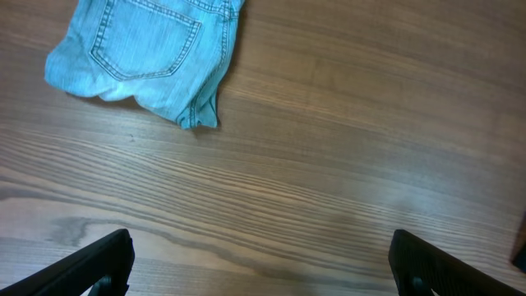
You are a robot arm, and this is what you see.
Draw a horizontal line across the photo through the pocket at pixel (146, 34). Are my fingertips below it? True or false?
True.
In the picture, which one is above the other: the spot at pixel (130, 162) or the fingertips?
In the picture, the spot at pixel (130, 162) is above the fingertips.
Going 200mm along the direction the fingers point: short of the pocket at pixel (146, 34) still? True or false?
True.
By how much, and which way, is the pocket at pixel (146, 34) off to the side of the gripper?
With respect to the gripper tips, the lateral displacement of the pocket at pixel (146, 34) is 16.8cm left.
